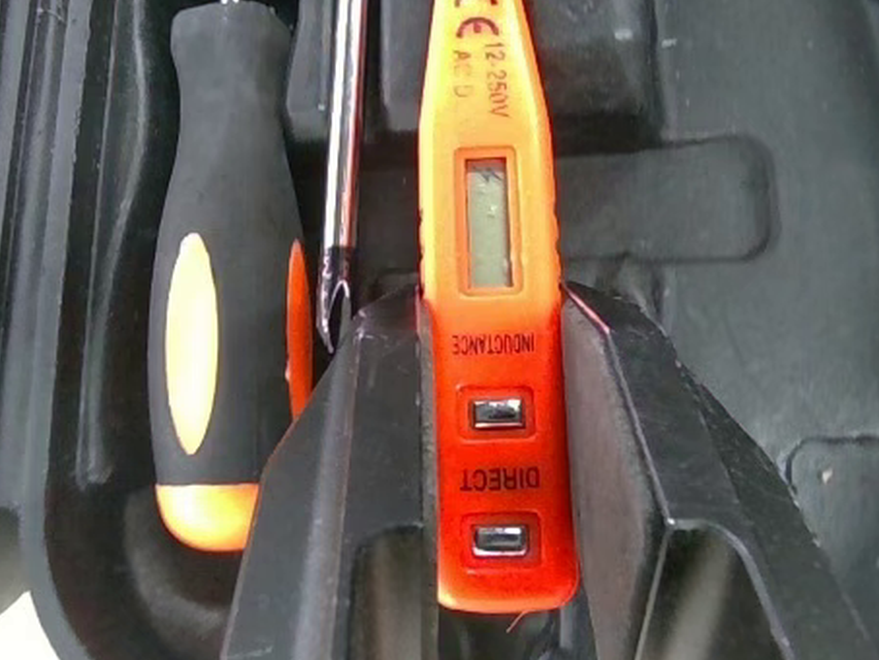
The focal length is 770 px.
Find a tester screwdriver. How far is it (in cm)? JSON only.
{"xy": [491, 276], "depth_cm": 9.2}
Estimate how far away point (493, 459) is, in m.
0.088
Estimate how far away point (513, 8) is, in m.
0.101
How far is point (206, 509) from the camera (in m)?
0.104
